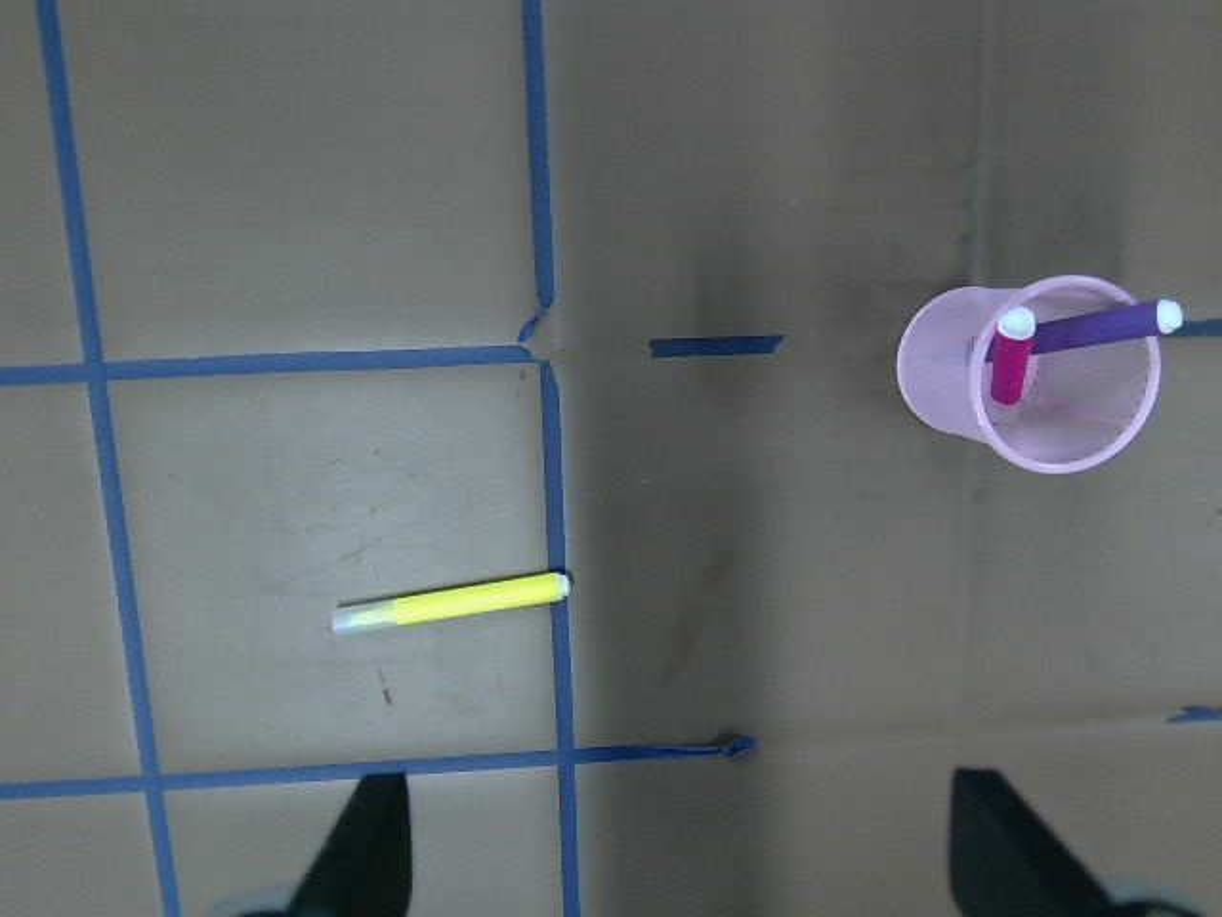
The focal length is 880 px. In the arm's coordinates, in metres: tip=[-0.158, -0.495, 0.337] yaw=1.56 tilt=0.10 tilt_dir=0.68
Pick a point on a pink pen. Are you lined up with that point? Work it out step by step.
Pink pen: pixel (1016, 325)
Going straight down, the gripper lands at: (600, 457)
Gap right in the image ≈ 0.175 m
Gap up in the image ≈ 0.075 m
Image right, in the arm's axes = (cos(yaw), sin(yaw)) = (cos(1.56), sin(1.56)) = (0.011, 1.000)
Image up, in the arm's axes = (-sin(yaw), cos(yaw)) = (-1.000, 0.011)
Move = gap right * image right + gap up * image up = 0.175 * (0.011, 1.000) + 0.075 * (-1.000, 0.011) = (-0.073, 0.176) m
Goal = tip + move = (-0.158, -0.495) + (-0.073, 0.176) = (-0.231, -0.319) m
Distance to move = sqrt((-0.073)^2 + 0.176^2) = 0.191 m
Lined up (within 0.02 m)? 0.191 >= 0.02, so no
